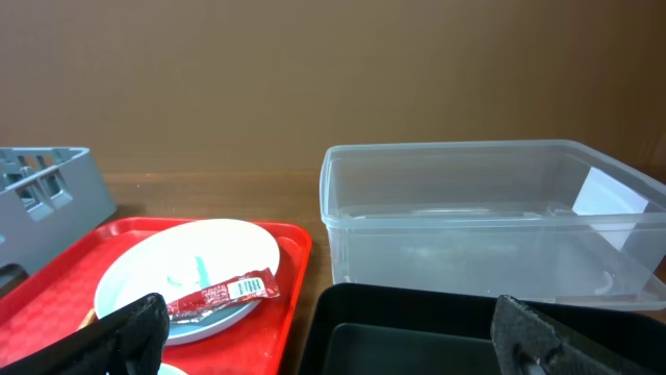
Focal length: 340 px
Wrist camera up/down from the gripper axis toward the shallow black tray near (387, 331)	Down
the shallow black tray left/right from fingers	Right: 5.1 cm
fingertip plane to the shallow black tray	14.8 cm
